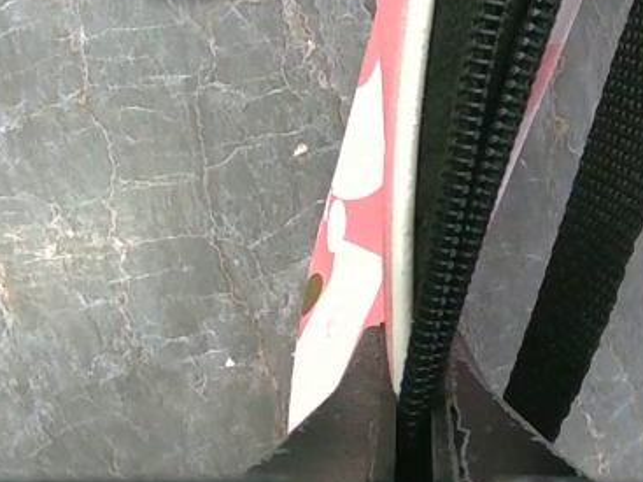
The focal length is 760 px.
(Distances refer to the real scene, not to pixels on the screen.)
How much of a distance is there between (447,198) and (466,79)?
1.5cm

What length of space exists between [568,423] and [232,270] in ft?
0.485

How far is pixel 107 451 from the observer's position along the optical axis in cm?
27.8

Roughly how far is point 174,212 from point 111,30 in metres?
0.062

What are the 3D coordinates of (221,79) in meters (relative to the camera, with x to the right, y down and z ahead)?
(-0.032, -0.054, 0.261)

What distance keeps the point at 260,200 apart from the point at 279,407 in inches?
3.01

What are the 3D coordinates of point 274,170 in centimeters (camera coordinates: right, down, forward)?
(-1.5, -2.4, 26.8)

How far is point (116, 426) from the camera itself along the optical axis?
277 millimetres

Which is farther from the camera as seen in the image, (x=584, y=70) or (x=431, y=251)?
(x=584, y=70)

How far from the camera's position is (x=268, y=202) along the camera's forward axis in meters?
0.269

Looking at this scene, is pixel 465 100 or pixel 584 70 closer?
pixel 465 100

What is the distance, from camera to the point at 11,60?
25.3 cm

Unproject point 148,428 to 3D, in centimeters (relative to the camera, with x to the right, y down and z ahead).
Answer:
(-6.0, 6.7, 27.8)

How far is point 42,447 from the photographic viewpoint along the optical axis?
275 millimetres

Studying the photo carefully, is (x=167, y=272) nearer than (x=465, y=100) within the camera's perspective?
No

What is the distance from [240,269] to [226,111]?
0.179ft

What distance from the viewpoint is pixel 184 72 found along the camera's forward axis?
0.259 meters

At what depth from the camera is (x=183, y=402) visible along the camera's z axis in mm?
278

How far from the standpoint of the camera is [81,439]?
0.276m

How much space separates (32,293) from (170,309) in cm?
4.4

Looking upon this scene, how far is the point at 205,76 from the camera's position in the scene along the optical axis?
0.260 meters
